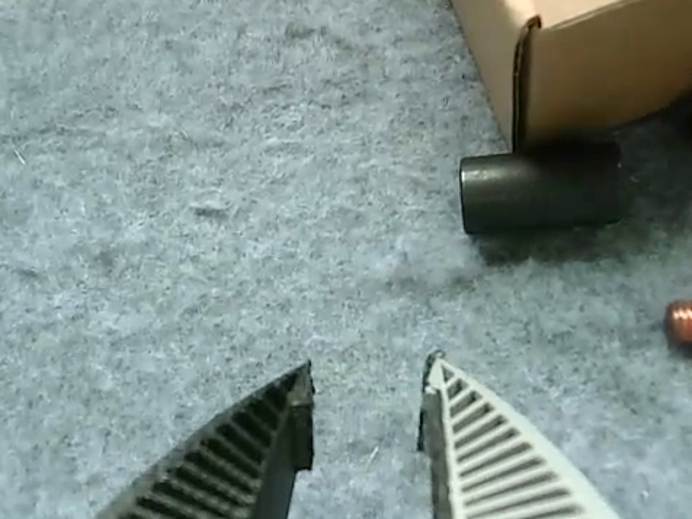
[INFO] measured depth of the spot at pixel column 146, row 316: 17.4cm
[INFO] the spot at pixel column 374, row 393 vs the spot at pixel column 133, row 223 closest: the spot at pixel column 374, row 393
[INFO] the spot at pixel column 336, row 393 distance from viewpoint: 15.6cm
